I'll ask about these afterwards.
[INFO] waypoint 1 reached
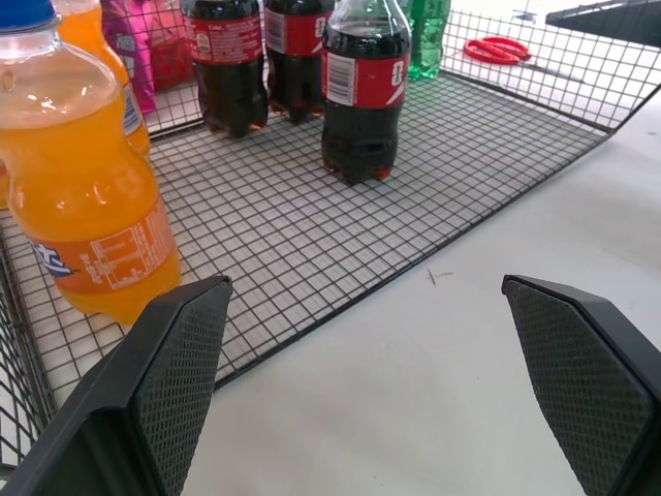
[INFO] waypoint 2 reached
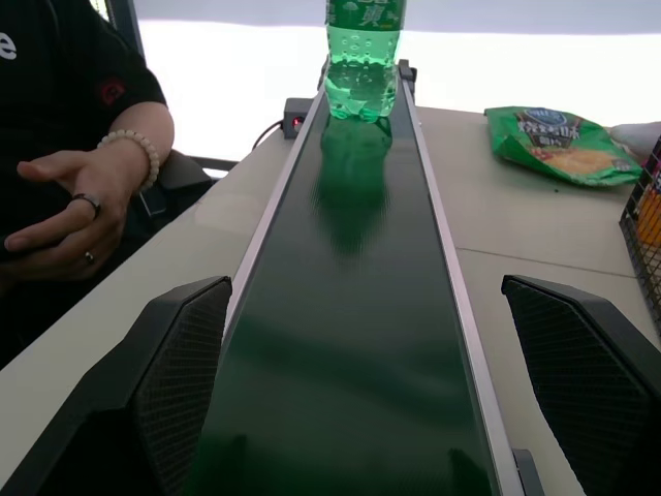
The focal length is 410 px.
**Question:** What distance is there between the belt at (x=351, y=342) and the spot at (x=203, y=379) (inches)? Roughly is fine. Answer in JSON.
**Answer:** {"estimate_in": 3}

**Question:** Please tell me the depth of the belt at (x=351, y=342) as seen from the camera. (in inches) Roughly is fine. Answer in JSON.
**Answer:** {"estimate_in": 5}

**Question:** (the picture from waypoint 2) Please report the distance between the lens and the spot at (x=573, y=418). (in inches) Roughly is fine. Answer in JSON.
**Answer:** {"estimate_in": 3}

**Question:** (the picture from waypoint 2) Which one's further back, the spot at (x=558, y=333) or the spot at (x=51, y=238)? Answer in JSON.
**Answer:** {"estimate": "spot at (x=51, y=238)"}

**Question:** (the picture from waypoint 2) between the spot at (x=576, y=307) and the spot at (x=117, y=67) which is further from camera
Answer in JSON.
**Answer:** {"estimate": "spot at (x=117, y=67)"}

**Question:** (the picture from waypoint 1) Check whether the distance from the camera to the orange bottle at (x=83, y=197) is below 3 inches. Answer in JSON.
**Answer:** {"estimate": false}

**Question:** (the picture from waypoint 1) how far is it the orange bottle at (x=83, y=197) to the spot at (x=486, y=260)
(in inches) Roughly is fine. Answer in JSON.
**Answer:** {"estimate_in": 9}

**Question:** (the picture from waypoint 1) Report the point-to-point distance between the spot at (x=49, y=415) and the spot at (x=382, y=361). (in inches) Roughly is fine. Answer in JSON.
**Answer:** {"estimate_in": 6}

